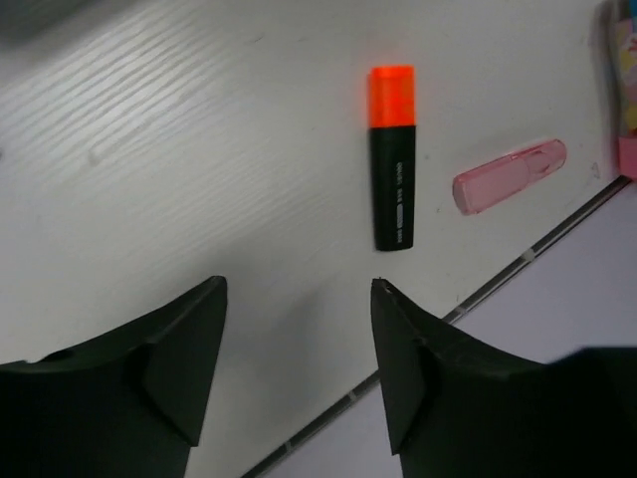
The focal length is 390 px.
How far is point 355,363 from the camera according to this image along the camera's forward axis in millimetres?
256

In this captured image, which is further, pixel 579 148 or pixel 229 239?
pixel 579 148

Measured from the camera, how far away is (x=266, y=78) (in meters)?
0.21

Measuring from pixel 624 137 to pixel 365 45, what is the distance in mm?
199

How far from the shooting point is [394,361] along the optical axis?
10.7 cm

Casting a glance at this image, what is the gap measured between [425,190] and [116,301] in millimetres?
192

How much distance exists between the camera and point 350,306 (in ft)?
0.81

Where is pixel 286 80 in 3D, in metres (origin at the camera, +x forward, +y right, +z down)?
(0.211, -0.013, -0.088)

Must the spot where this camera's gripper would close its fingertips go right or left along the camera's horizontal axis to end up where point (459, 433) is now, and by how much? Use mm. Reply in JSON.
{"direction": "right", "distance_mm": 29}

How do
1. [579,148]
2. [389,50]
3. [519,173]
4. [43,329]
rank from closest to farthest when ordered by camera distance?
[43,329]
[389,50]
[519,173]
[579,148]

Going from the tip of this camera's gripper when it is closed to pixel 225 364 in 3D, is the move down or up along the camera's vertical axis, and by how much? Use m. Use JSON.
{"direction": "down", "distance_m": 0.056}

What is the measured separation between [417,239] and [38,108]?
8.58 inches

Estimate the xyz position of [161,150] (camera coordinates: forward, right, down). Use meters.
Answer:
(0.200, -0.077, -0.047)

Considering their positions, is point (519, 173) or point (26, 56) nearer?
point (26, 56)

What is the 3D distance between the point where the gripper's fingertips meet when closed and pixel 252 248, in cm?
8.0

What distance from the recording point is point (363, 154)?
9.09 inches

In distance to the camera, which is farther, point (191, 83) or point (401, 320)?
point (191, 83)

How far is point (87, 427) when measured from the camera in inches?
2.37

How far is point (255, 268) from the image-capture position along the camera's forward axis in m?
0.23

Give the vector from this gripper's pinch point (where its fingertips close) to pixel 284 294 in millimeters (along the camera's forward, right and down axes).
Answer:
(84, -11, 14)

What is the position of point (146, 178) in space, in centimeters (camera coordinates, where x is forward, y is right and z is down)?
(20.0, -8.5, -3.3)

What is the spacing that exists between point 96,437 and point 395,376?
0.236ft

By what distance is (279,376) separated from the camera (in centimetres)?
24.2

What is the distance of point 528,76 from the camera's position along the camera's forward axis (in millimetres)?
253

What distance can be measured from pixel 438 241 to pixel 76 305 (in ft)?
0.71

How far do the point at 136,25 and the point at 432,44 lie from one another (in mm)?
163

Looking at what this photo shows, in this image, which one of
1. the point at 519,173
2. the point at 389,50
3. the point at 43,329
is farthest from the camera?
the point at 519,173
